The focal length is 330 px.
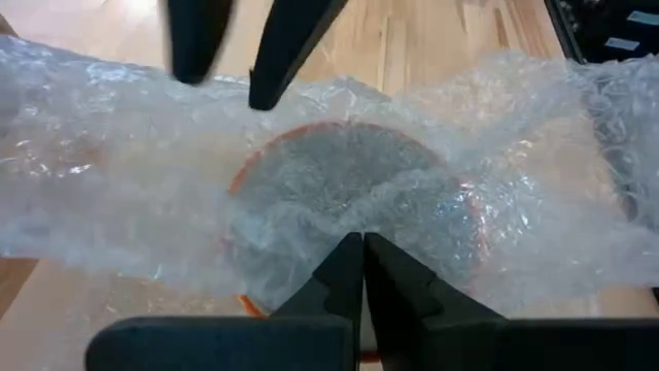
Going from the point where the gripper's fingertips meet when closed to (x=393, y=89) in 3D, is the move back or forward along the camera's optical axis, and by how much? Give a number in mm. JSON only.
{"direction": "forward", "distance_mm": 203}

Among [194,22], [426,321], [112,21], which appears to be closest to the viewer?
[426,321]

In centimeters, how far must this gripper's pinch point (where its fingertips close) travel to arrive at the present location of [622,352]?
7.7

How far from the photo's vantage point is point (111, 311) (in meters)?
0.184

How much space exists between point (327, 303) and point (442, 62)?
33.8cm

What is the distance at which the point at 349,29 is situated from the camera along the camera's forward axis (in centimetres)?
35.3

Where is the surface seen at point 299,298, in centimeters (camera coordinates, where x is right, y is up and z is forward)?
(-0.6, -2.1, 6.4)

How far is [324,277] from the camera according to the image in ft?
0.237

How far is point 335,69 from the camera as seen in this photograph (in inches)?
12.42

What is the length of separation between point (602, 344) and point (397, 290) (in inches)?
1.49

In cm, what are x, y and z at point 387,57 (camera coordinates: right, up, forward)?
(5.6, 13.3, 33.6)

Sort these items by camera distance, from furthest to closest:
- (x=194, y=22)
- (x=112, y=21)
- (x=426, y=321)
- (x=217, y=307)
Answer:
(x=112, y=21) → (x=217, y=307) → (x=194, y=22) → (x=426, y=321)

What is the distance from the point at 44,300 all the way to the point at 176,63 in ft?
0.587

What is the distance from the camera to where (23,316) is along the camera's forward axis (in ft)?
0.579

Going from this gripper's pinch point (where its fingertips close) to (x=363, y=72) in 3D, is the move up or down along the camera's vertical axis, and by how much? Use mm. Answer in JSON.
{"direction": "up", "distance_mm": 130}

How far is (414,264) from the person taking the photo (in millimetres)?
80

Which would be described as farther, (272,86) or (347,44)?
(347,44)

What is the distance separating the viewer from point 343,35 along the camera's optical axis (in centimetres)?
34.6

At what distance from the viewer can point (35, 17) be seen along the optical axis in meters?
0.296

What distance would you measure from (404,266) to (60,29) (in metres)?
0.371

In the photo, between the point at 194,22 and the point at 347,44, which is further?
the point at 347,44

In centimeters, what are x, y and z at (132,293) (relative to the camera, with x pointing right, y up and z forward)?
(-11.5, -6.0, 19.0)

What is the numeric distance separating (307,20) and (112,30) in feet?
1.019

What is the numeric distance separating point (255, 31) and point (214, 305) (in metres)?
0.260

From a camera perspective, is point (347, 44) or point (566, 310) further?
point (347, 44)

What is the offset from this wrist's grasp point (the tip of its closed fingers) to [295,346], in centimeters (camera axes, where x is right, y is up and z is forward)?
(-1.4, 0.2, -7.4)

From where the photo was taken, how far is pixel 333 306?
6.1cm
